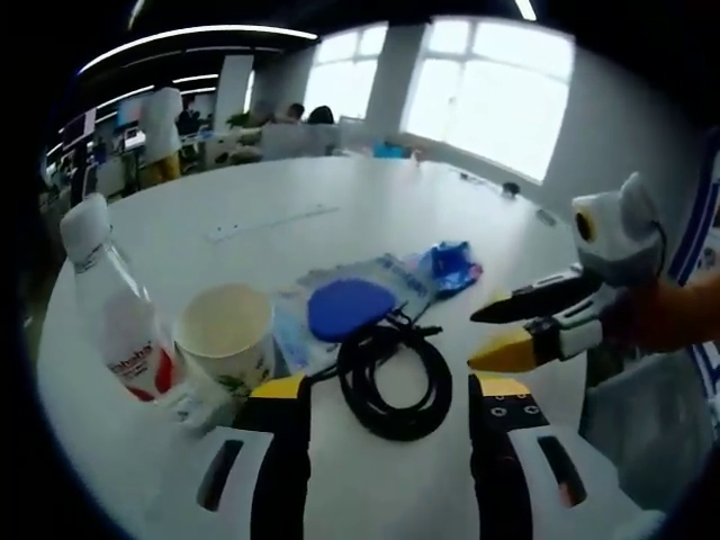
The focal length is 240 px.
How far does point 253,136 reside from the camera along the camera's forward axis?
225.5 cm

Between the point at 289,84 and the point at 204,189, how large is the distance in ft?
15.54

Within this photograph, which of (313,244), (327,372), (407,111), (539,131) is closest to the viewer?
(327,372)

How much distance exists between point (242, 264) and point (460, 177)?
4.565 feet

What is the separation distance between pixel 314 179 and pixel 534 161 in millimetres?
2058

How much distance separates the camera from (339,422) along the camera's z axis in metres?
0.17

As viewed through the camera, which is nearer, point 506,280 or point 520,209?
point 506,280

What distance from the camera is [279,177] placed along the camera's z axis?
66.1cm

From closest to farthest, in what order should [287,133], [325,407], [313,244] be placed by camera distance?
[325,407] < [313,244] < [287,133]

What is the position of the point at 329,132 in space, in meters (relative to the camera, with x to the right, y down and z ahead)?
(-0.431, -1.150, 1.606)

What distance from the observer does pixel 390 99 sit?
2.31 meters

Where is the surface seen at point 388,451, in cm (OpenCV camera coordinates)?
(0.4, 13.8, 15.3)

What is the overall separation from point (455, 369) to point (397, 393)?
71 millimetres

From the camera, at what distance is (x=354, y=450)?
14.9cm

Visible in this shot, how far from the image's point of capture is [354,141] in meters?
1.75

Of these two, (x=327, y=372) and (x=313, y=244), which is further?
(x=313, y=244)

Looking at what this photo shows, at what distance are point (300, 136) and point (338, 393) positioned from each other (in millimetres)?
1667

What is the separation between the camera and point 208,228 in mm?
352

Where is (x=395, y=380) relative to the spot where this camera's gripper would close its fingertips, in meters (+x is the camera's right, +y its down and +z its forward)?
(0.014, 0.047, 0.087)

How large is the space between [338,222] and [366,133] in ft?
5.94

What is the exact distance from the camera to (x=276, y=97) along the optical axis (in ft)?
12.09

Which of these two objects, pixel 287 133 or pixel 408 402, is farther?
pixel 287 133

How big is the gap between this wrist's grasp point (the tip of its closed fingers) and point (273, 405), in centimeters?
6.5

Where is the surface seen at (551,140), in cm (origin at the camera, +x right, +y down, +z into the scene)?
(152.1, -124.1, 148.8)

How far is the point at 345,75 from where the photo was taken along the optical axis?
2.56 metres

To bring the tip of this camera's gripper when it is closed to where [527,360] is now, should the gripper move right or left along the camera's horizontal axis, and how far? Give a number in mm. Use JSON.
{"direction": "right", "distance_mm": 93}

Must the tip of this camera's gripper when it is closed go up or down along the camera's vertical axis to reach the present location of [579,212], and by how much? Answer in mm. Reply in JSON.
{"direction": "up", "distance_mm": 103}
